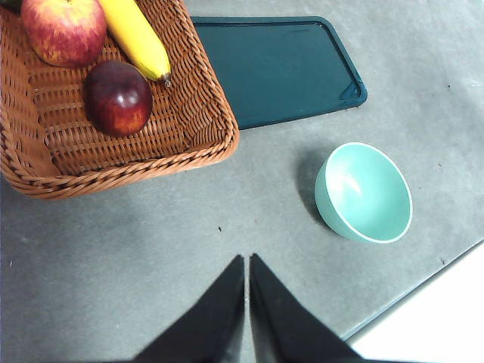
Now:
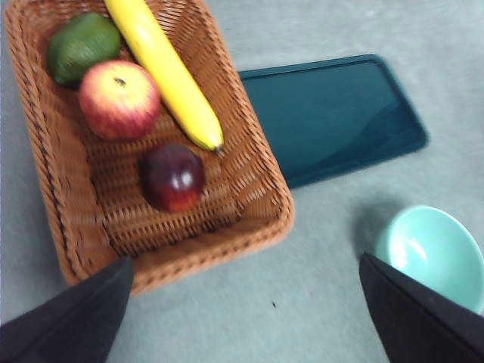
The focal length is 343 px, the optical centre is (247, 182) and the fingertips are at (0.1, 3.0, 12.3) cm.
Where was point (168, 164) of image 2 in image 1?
[113, 78]
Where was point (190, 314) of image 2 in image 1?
[135, 232]
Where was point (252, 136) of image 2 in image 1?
[199, 65]
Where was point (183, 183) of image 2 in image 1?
[129, 98]
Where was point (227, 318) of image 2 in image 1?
[173, 238]
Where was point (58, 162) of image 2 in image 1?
out of view
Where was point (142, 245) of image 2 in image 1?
[86, 165]
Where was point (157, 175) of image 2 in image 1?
[101, 88]
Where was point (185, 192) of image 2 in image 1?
[131, 108]
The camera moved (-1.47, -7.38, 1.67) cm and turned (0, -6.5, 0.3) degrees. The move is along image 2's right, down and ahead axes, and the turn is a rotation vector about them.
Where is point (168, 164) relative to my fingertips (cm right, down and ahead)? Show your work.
Match in image 1: (113, 78)
Lens distortion: small
Without the rotation = (113, 78) rotated by (0, 6.5, -0.3) degrees = (156, 82)
Shift in y = 82 - 164 = -82 px
Pixels from centre = 82 - 182 = -100 px
Depth = (focal length · move down - pixels from centre · move ahead) / shift = (343 · (-7.38) - (-100) · 1.67) / (-82) = (-2531.34 - (-167)) / (-82) = -2364.34 / (-82) = 28.8 cm
Right of the camera = (x - centre x) · depth / focal length = (168 - 247) · 28.8 / 343 = -6.6 cm
Down from the camera = (y - centre y) · depth / focal length = (164 - 182) · 28.8 / 343 = -1.5 cm
Offset = (right, down, depth) - fingertips = (-6.6, -1.5, 28.8) - (0.1, 3.0, 12.3) = (-6.7, -4.5, 16.5) cm
Between the fingers? no
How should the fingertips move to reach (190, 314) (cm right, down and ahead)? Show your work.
Match in image 1: (135, 232)
Lens distortion: small
Without the rotation = (135, 232) rotated by (0, 6.5, -0.3) degrees = (177, 231)
Shift in y = 231 - 314 = -83 px
Pixels from centre = 231 - 182 = 49 px
Depth = (focal length · move down - pixels from centre · move ahead) / shift = (343 · (-7.38) - 49 · 1.67) / (-83) = (-2531.34 - 81.83) / (-83) = -2613.17 / (-83) = 31.5 cm
Right of the camera = (x - centre x) · depth / focal length = (190 - 247) · 31.5 / 343 = -5.2 cm
Down from the camera = (y - centre y) · depth / focal length = (314 - 182) · 31.5 / 343 = 12.1 cm
Offset = (right, down, depth) - fingertips = (-5.2, 12.1, 31.5) - (0.1, 3.0, 12.3) = (-5.3, 9.1, 19.2) cm
Between the fingers? no
